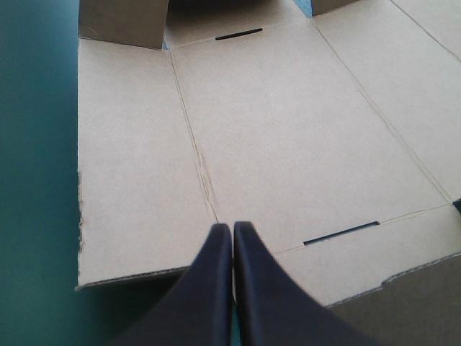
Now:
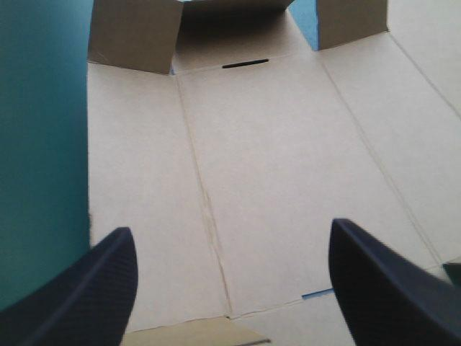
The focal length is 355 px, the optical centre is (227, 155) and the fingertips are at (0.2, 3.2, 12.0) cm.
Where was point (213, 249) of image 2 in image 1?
[209, 204]
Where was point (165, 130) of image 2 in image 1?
[158, 97]
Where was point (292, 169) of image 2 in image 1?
[290, 126]
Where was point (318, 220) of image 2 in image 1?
[318, 171]
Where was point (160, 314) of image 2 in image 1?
[152, 263]
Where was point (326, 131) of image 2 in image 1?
[324, 89]
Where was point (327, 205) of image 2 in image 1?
[327, 156]
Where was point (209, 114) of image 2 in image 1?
[203, 82]
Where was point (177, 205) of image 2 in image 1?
[171, 165]
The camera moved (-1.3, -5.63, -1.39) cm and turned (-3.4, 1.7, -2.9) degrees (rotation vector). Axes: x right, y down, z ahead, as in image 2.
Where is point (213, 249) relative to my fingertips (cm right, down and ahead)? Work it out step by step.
In image 1: (209, 204)
Lens distortion: small
Without the rotation = (209, 204) rotated by (3.4, -1.7, 2.9) degrees = (197, 182)
Parallax in y = 182 − 249 = -67 px
Pixels from centre = 182 − 155 = 27 px
Depth = (focal length × move down − pixels from centre × move ahead) / parallax = (355 × (-5.63) − 27 × (-1.39)) / (-67) = (-1998.65 − (-37.53)) / (-67) = -1961.12 / (-67) = 29.3 cm
Right of the camera = (x − centre x) × depth / focal length = (213 − 227) × 29.3 / 355 = -1.2 cm
Down from the camera = (y − centre y) × depth / focal length = (249 − 155) × 29.3 / 355 = 7.8 cm
From the fingertips = (right, down, depth) − fingertips = (-1.2, 7.8, 29.3) − (0.2, 3.2, 12.0) = (-1.4, 4.6, 17.3) cm
Between the fingers? no
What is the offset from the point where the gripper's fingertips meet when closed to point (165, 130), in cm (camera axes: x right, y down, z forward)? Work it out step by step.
In image 1: (158, 97)
Lens distortion: small
Without the rotation = (158, 97) rotated by (3.4, -1.7, 2.9) degrees = (150, 71)
Parallax in y = 71 − 130 = -59 px
Pixels from centre = 71 − 155 = -84 px
Depth = (focal length × move down − pixels from centre × move ahead) / parallax = (355 × (-5.63) − (-84) × (-1.39)) / (-59) = (-1998.65 − 116.76) / (-59) = -2115.41 / (-59) = 35.9 cm
Right of the camera = (x − centre x) × depth / focal length = (165 − 227) × 35.9 / 355 = -6.3 cm
Down from the camera = (y − centre y) × depth / focal length = (130 − 155) × 35.9 / 355 = -2.5 cm
From the fingertips = (right, down, depth) − fingertips = (-6.3, -2.5, 35.9) − (0.2, 3.2, 12.0) = (-6.5, -5.7, 23.9) cm
Between the fingers? no
